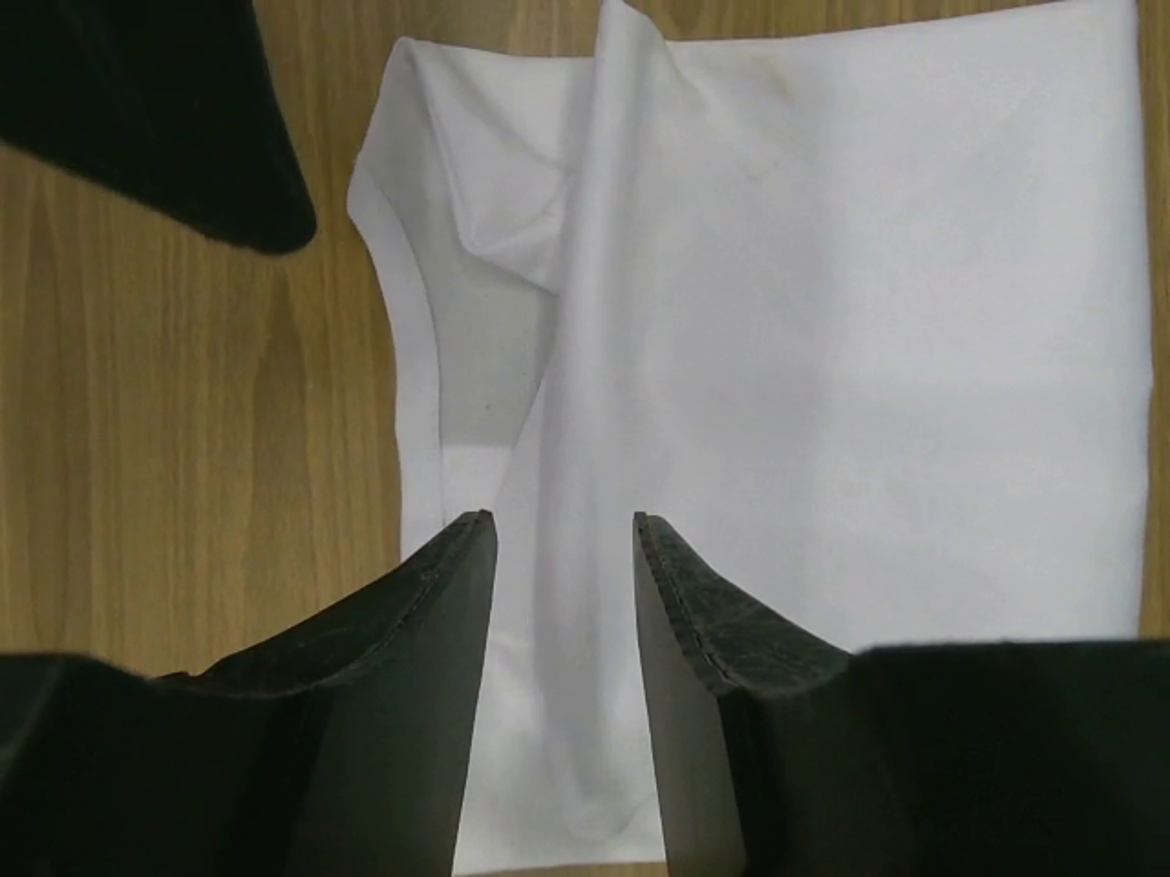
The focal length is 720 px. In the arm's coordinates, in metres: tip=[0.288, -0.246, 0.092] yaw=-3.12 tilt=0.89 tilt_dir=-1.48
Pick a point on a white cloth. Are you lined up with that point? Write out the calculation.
White cloth: at (801, 300)
Going straight down, the gripper lands at: (589, 503)
Offset right in the image ~ 0.061 m
Offset up in the image ~ 0.058 m
Image right, in the arm's axes = (cos(yaw), sin(yaw)) = (cos(-3.12), sin(-3.12)) = (-1.000, -0.022)
Image up, in the arm's axes = (-sin(yaw), cos(yaw)) = (0.022, -1.000)
Move = offset right * image right + offset up * image up = 0.061 * (-1.000, -0.022) + 0.058 * (0.022, -1.000) = (-0.060, -0.059) m
Target = tip + move = (0.288, -0.246) + (-0.060, -0.059) = (0.228, -0.305) m
Length of the move = sqrt((-0.060)**2 + (-0.059)**2) = 0.084 m
Lined up (within 0.02 m)? 0.084 >= 0.02, so no
